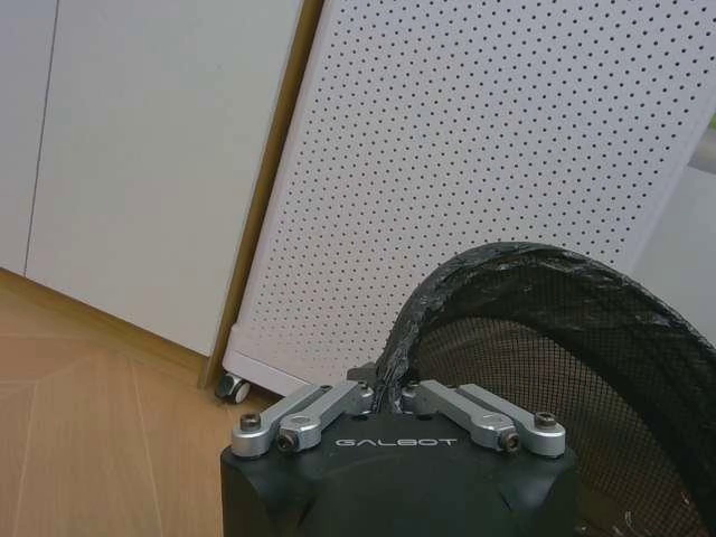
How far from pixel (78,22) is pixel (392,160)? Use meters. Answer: 0.55 meters
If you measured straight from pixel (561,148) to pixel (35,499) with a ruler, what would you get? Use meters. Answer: 0.79 meters
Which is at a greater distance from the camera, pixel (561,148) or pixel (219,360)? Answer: Pixel (219,360)
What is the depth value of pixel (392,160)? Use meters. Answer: 0.65 meters
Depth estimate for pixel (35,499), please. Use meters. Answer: 0.51 meters
